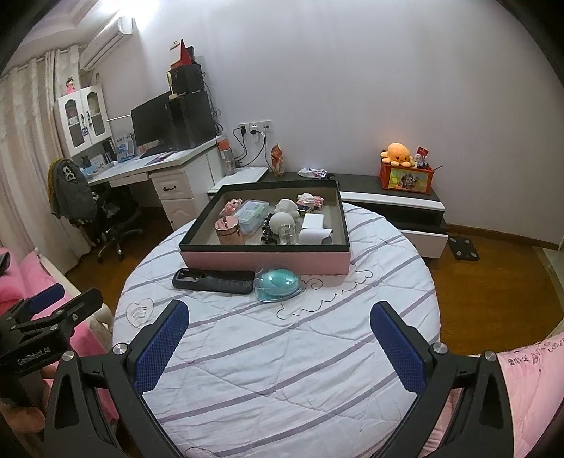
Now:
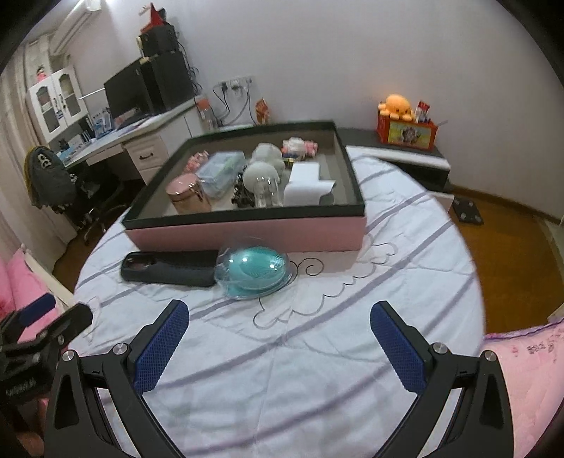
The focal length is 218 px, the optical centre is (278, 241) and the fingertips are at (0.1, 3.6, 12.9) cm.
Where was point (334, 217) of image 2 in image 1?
[331, 252]
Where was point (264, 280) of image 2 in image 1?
[285, 290]
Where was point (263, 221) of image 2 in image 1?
[284, 253]
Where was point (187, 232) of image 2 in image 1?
[230, 257]
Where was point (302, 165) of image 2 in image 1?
[311, 215]
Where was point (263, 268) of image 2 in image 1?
[285, 282]
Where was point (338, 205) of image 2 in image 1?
[334, 245]
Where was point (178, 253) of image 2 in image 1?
[220, 271]
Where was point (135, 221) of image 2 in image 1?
[189, 246]
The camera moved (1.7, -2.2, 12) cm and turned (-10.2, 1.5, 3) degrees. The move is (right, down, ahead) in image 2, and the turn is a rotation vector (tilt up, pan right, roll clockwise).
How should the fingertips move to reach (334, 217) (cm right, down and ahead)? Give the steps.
Match in image 1: (331, 252)
Lens distortion: small
With the camera's turn undone = (331, 252) rotated by (10.2, -1.5, -3) degrees = (325, 210)
Parallax in x = 325 - 334 = -9 px, too small to triangulate
Depth by eye ≈ 18.5 cm
Right of the camera ≈ 4.9 cm
Down from the camera ≈ -2.1 cm
From the fingertips = (right, down, depth) - fingertips = (4.9, -2.1, 18.5) - (0.1, 3.6, 12.9) = (4.8, -5.7, 5.6) cm
Would closing now pinch that exact spot? no
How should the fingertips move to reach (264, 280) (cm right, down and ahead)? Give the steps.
Match in image 1: (285, 290)
Lens distortion: small
With the camera's turn undone = (285, 290) rotated by (10.2, -1.5, -3) degrees = (281, 250)
Parallax in y = 250 - 280 = -30 px
Pixels from centre = 250 - 241 = 9 px
Depth = (focal length · move down - pixels from centre · move ahead) / parallax = (218 · (-2.2) - 9 · 12) / (-30) = (-479.6 - 108) / (-30) = -587.6 / (-30) = 19.6 cm
Right of the camera = (x - centre x) · depth / focal length = (264 - 278) · 19.6 / 218 = -1.3 cm
Down from the camera = (y - centre y) · depth / focal length = (280 - 241) · 19.6 / 218 = 3.5 cm
From the fingertips = (right, down, depth) - fingertips = (-1.3, 3.5, 19.6) - (0.1, 3.6, 12.9) = (-1.4, -0.1, 6.7) cm
Would closing now pinch that exact spot? no
